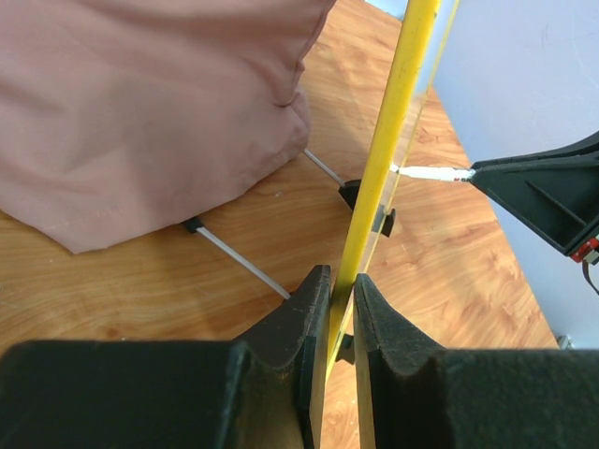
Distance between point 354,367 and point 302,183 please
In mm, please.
172
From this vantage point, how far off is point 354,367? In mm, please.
334
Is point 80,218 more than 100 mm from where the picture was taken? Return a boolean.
true
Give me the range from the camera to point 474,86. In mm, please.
777
